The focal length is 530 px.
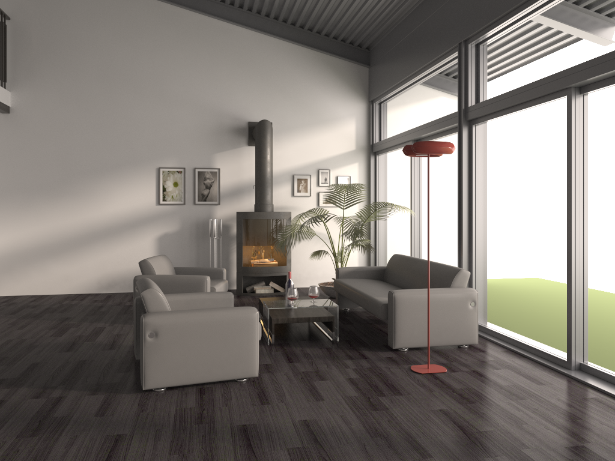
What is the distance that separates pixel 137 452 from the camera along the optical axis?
9.09ft

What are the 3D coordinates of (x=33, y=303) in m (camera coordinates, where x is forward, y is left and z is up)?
(7.20, 3.70, -1.27)

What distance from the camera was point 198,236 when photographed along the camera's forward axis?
8363mm

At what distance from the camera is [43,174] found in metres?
7.92

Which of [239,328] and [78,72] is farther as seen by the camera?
[78,72]

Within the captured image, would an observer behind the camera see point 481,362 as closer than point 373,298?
Yes

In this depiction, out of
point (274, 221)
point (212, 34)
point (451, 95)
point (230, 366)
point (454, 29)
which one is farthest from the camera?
point (451, 95)

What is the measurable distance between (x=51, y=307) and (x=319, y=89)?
5121 millimetres

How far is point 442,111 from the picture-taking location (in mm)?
9153

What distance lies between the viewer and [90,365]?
4.33 m

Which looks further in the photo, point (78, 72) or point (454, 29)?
point (78, 72)

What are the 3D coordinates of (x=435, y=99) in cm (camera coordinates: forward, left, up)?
(913, -220, 190)

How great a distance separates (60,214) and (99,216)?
55 centimetres

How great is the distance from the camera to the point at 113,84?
8.12 metres

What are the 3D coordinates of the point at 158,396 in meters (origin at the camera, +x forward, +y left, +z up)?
(3.61, 1.01, -1.27)

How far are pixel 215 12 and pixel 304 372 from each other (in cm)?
627

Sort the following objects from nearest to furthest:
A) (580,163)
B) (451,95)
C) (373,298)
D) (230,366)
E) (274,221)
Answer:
(230,366), (580,163), (373,298), (274,221), (451,95)

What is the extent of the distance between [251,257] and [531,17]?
4.90 meters

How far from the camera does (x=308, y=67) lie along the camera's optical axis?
343 inches

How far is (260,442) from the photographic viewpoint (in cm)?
290

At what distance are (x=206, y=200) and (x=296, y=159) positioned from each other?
5.24 feet

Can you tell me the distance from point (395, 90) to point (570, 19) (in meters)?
2.51

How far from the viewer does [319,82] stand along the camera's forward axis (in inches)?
344
